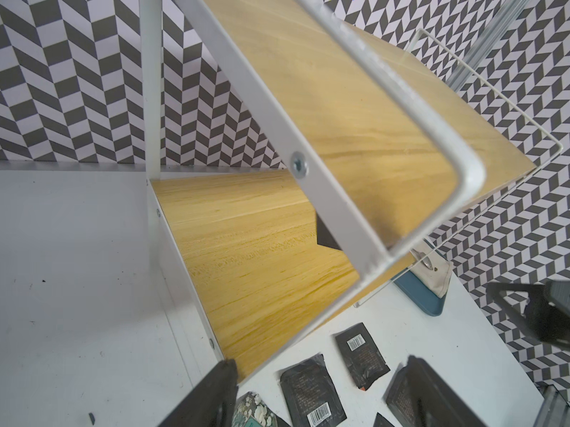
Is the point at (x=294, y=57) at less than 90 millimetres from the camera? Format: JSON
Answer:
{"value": false}
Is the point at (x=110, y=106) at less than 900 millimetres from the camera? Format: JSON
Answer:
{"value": true}
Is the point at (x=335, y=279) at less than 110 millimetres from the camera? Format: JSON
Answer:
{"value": false}
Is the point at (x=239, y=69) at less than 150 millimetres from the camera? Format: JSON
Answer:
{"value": true}
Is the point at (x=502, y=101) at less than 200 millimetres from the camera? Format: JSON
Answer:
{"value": false}
